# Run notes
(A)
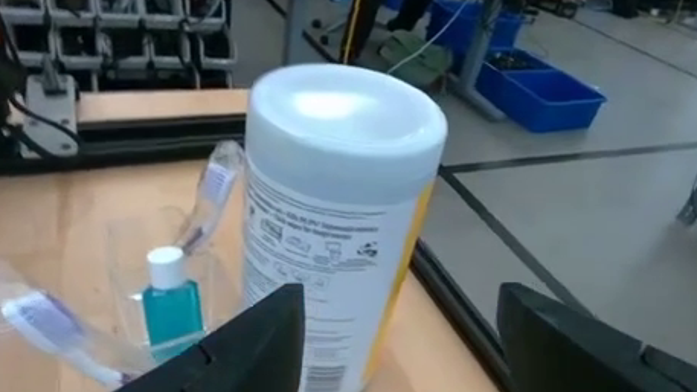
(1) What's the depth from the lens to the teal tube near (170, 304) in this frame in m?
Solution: 0.32 m
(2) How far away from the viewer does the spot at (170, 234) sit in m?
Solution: 0.47 m
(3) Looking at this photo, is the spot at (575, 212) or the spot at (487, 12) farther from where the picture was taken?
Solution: the spot at (487, 12)
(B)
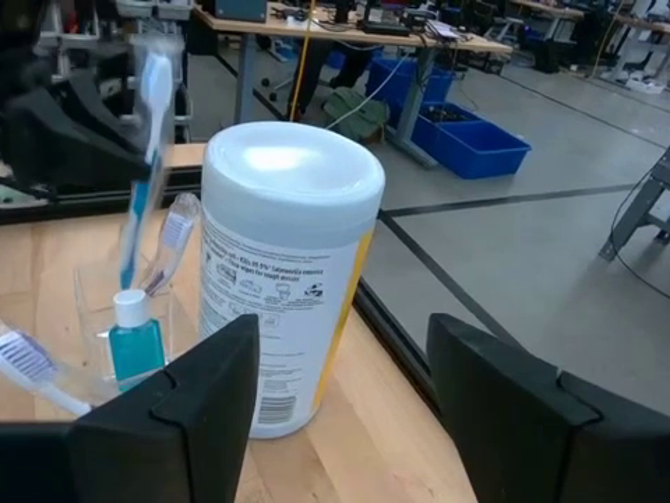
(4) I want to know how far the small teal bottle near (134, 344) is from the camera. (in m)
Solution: 0.30 m
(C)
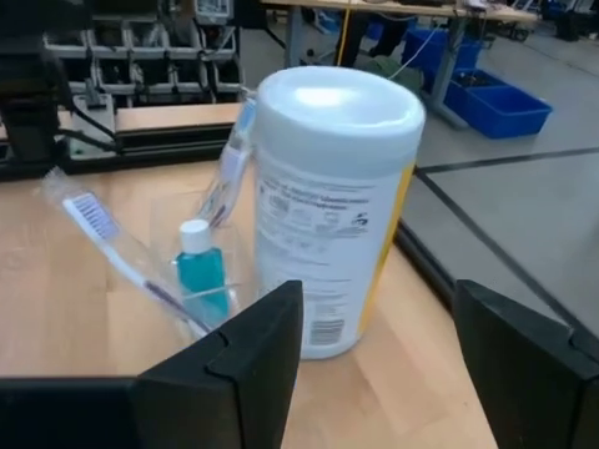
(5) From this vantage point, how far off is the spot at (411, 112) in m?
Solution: 0.24 m
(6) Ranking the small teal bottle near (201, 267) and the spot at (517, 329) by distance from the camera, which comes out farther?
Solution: the small teal bottle near (201, 267)
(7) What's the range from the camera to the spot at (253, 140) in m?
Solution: 0.26 m
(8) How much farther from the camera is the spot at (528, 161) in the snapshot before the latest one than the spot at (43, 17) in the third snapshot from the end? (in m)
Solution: 1.67 m
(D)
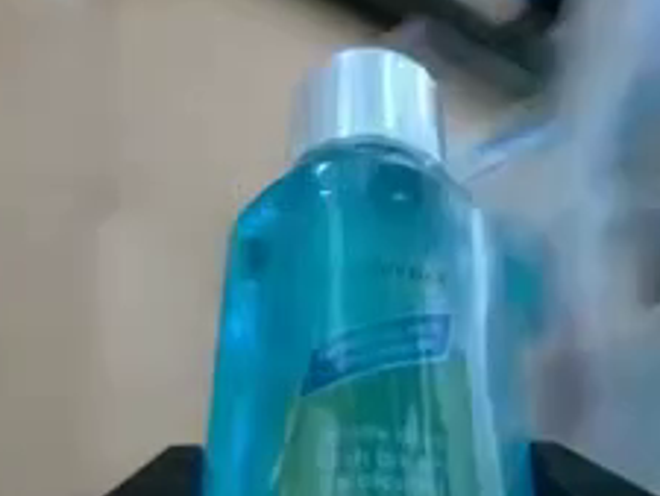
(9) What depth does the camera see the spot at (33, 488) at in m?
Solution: 0.19 m
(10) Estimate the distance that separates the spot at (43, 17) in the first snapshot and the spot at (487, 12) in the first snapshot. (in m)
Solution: 2.19 m
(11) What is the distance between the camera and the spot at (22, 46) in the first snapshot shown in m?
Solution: 1.83 m
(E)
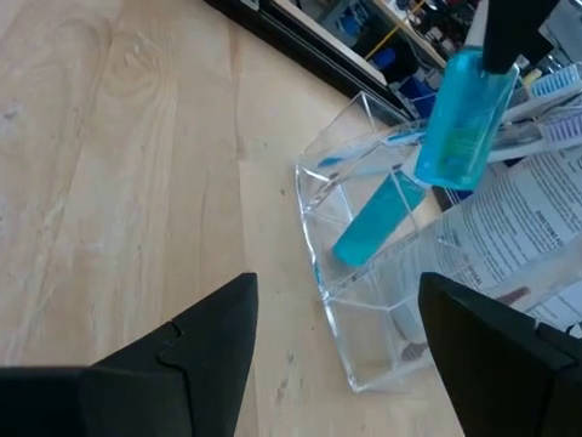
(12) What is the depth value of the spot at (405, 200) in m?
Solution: 0.24 m
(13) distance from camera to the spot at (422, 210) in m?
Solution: 0.45 m
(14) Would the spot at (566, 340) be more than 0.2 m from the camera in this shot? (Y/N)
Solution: N
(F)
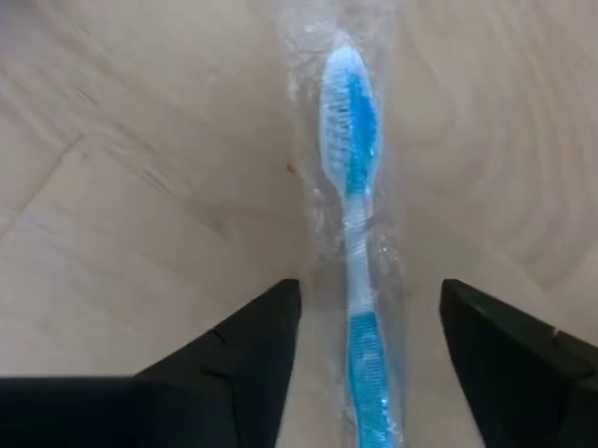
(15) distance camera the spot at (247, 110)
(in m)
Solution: 0.09 m
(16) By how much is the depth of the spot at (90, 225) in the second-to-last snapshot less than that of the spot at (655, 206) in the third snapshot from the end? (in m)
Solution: 0.05 m
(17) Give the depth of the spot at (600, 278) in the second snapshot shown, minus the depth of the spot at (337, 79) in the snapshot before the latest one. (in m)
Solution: 1.83 m
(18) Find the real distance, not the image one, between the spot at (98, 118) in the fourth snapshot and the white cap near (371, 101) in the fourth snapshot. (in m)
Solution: 0.19 m
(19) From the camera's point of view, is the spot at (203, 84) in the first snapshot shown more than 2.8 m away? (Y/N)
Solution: N
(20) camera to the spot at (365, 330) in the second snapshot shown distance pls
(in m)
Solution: 0.46 m
